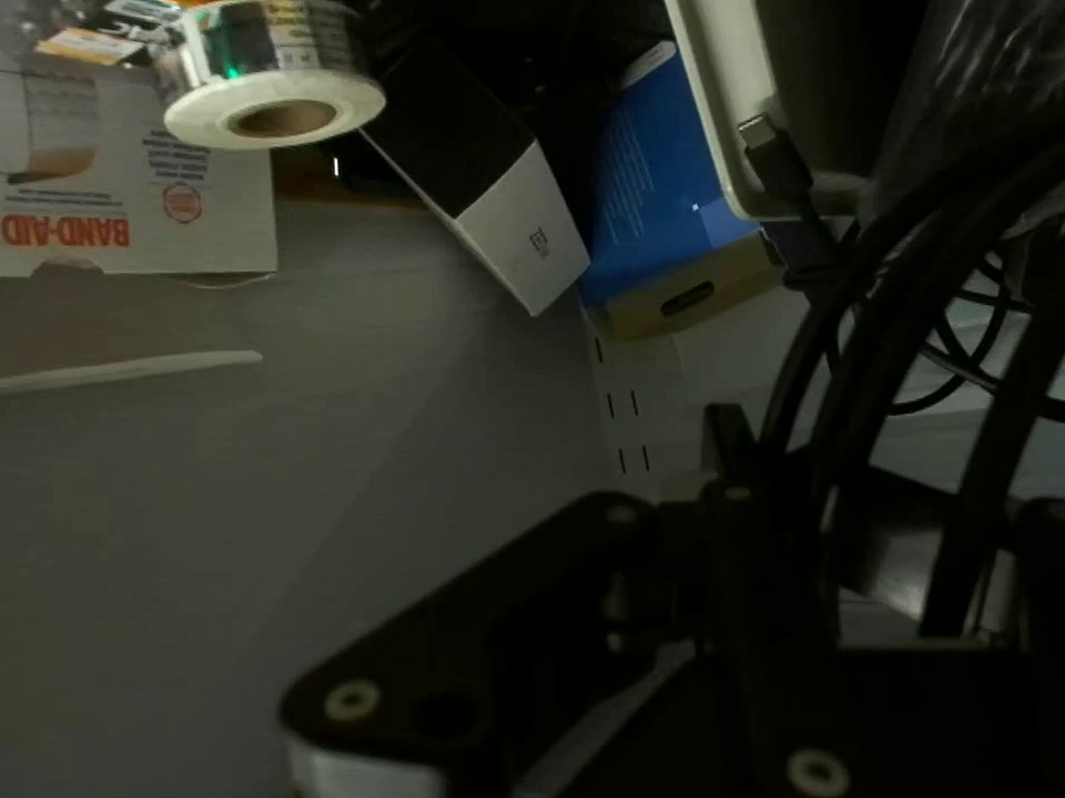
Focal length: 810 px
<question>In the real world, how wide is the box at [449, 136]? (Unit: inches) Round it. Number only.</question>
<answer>2</answer>
